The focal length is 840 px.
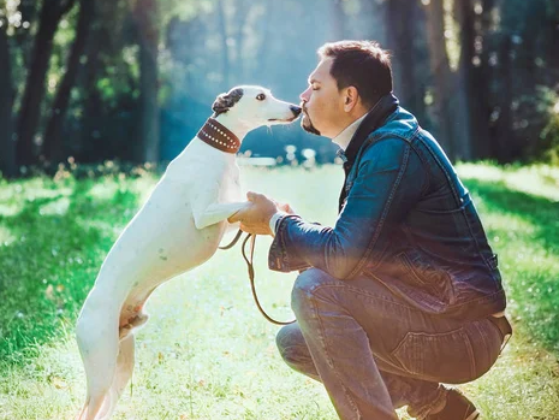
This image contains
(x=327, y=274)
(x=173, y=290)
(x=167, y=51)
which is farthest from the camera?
(x=167, y=51)

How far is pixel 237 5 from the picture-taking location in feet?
154

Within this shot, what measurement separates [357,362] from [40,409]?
1.68 metres

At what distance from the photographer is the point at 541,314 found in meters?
5.80

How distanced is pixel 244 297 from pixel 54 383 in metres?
1.95

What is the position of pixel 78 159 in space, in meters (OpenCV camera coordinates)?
(-6.98, -1.75, 29.68)

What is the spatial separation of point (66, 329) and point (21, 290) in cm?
123

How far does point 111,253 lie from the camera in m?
3.60

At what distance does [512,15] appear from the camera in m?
25.5

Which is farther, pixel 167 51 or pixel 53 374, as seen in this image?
pixel 167 51

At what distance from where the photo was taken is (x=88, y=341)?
341cm

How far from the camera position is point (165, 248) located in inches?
141

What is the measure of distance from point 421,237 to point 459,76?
18871 millimetres

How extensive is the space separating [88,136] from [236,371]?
85.6 ft

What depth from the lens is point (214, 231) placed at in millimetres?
3691

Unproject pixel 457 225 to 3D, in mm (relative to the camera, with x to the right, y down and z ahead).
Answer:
(701, 61, 3300)

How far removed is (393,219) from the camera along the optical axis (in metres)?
3.21

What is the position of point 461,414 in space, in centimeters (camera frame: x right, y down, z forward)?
(78, 88, 359)

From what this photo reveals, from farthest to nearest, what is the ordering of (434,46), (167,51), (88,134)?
(167,51)
(88,134)
(434,46)

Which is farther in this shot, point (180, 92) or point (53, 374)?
point (180, 92)

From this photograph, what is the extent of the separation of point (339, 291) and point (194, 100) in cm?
3639

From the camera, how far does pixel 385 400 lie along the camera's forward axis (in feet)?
10.7

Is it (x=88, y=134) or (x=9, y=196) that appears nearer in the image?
(x=9, y=196)
